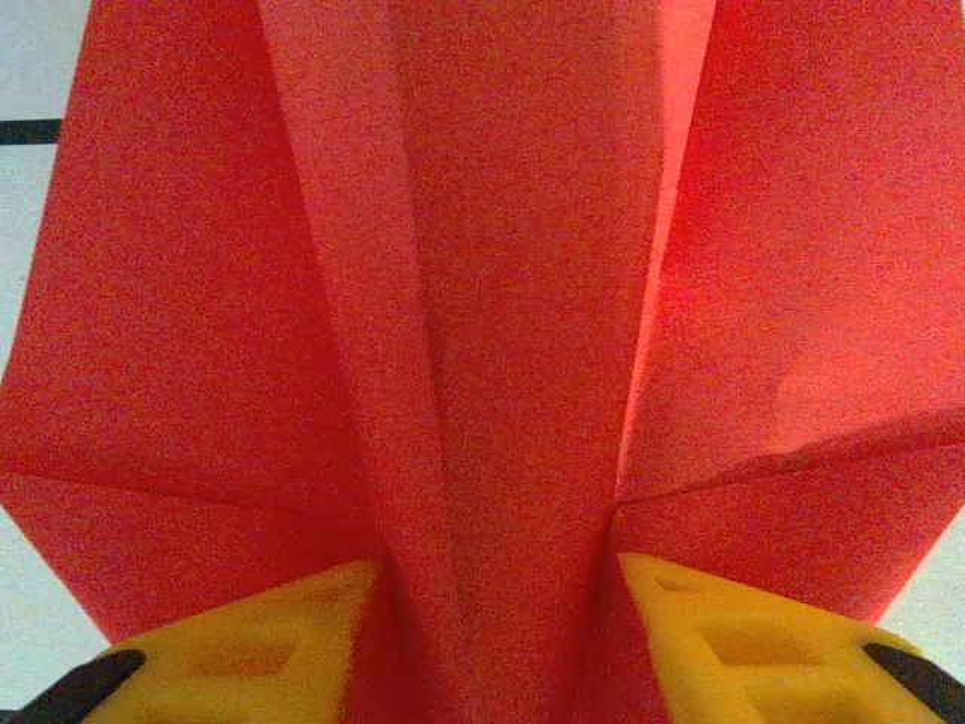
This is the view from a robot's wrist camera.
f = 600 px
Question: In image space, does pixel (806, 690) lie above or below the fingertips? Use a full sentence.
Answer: In the picture, pixel (806, 690) is below the fingertips.

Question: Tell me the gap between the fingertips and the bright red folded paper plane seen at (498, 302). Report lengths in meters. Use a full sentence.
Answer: The distance separating the bright red folded paper plane seen at (498, 302) from the fingertips is 0.049 m.

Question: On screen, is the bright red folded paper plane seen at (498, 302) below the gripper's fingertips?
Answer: No.

